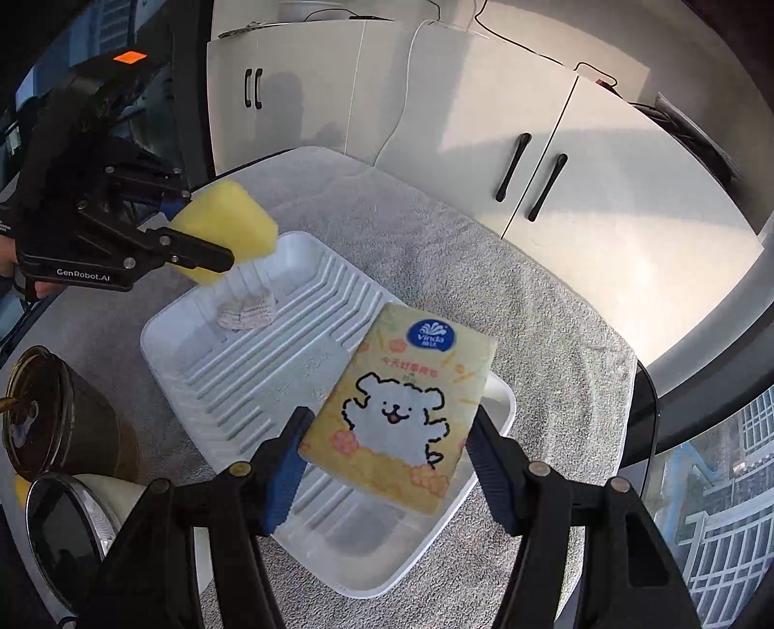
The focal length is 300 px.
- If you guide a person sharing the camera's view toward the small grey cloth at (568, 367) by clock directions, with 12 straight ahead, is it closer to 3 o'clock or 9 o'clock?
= 3 o'clock
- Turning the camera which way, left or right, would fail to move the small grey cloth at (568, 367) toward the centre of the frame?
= left
